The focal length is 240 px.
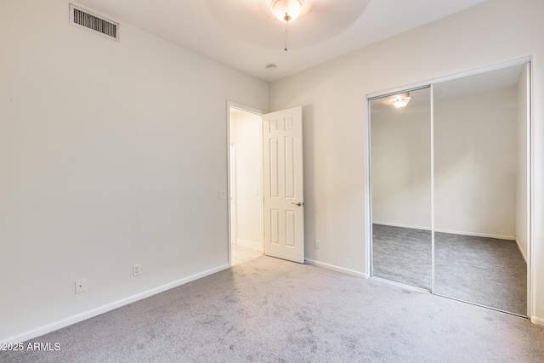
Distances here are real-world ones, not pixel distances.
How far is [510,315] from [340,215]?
74.1 inches

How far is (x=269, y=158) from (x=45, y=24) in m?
2.95

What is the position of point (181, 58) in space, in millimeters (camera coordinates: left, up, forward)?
(1140, 1552, 3084)

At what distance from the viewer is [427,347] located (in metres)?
1.87

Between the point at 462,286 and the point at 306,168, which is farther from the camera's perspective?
the point at 306,168

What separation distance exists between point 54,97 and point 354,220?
3.48 m

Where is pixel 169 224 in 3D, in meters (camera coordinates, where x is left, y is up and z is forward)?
(1.23, -0.52, 2.95)

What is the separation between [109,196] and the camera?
2479 millimetres

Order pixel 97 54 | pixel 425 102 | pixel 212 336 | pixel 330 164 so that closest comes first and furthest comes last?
1. pixel 212 336
2. pixel 97 54
3. pixel 425 102
4. pixel 330 164

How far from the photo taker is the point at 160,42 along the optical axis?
9.46ft

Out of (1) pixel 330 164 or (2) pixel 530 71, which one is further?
(1) pixel 330 164

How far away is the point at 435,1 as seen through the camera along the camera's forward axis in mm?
2332

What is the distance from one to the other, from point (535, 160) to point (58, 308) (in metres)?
4.39

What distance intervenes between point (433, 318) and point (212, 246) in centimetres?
261

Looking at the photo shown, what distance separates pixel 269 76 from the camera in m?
4.01

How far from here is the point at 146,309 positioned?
2.49 m

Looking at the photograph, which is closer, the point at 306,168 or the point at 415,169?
the point at 415,169

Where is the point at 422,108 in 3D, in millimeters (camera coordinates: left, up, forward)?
(-1801, 877, 2939)

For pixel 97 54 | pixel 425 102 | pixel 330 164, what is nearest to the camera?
pixel 97 54

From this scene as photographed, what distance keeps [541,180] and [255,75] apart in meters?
3.62

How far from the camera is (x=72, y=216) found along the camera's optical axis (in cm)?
225

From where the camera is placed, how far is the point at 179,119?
306 cm

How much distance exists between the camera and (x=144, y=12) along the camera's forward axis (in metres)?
2.45
